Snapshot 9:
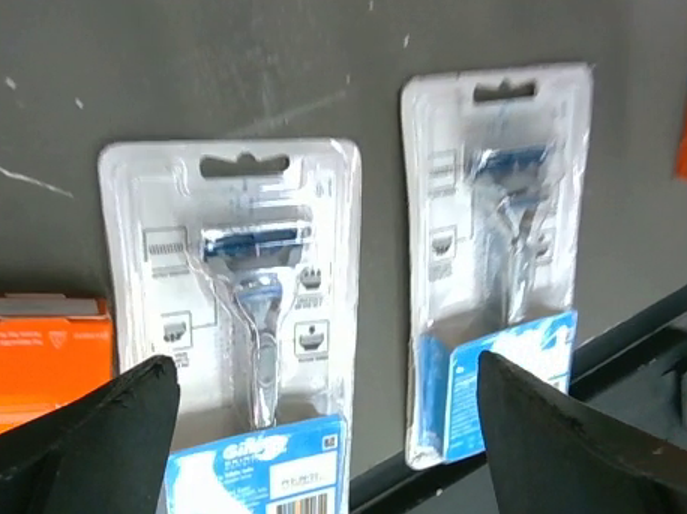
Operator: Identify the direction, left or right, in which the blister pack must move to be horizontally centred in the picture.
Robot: left
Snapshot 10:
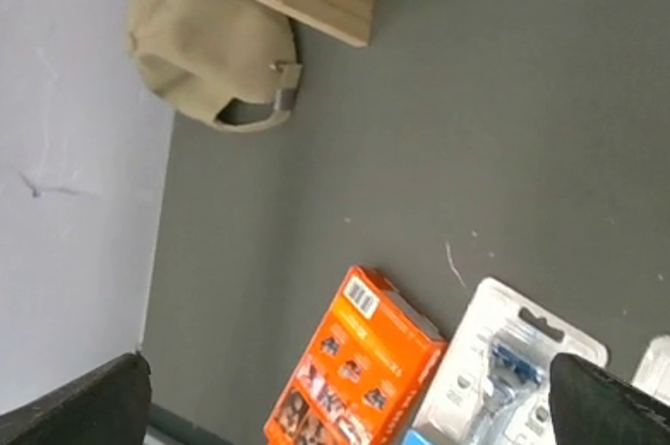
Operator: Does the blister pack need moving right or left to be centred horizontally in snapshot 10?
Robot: left
